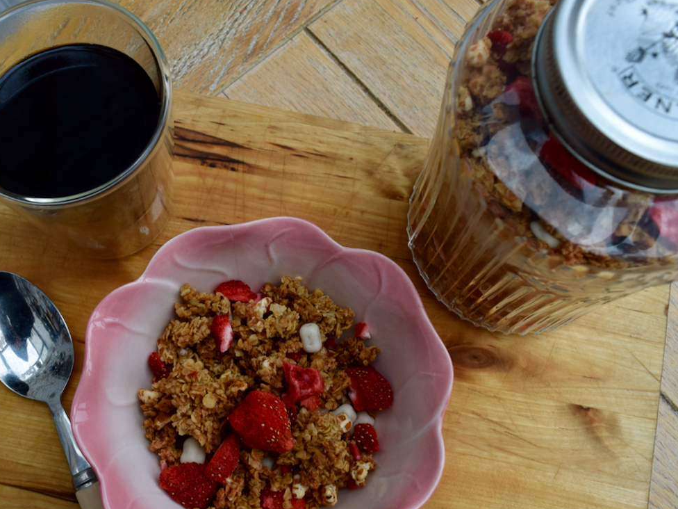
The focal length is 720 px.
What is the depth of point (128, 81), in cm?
29.9
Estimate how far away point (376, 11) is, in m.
0.37
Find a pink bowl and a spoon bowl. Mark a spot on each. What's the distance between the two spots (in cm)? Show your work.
Pink bowl: at (132, 372), depth ~ 29.9 cm
Spoon bowl: at (24, 336), depth ~ 31.3 cm
Gap in the image plane ~ 5.2 cm
Depth gap = 31.3 - 29.9 = 1.4 cm
Distance = sqrt(gap in the image plane**2 + depth gap**2) = sqrt(5.2**2 + 1.4**2) = 5.4 cm
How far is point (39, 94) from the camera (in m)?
0.30
